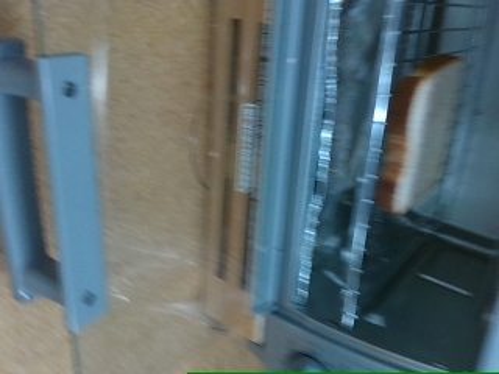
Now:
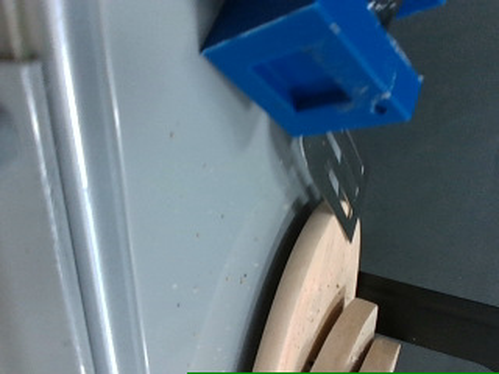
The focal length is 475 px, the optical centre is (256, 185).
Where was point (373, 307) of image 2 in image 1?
out of view
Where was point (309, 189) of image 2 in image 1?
out of view
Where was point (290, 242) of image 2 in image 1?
out of view
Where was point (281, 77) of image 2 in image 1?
out of view
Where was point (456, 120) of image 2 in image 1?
out of view
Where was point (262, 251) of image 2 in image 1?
out of view
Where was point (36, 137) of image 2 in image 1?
out of view
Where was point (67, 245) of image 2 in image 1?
out of view
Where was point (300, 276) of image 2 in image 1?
out of view
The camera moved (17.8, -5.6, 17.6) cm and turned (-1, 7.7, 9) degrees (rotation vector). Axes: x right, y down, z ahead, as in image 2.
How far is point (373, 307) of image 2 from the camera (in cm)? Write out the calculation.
Match in image 1: out of view, so can't triangulate
Depth by eye ≈ 23.4 cm
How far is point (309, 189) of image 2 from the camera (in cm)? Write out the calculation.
Match in image 1: out of view, so can't triangulate
Depth by eye ≈ 22.3 cm
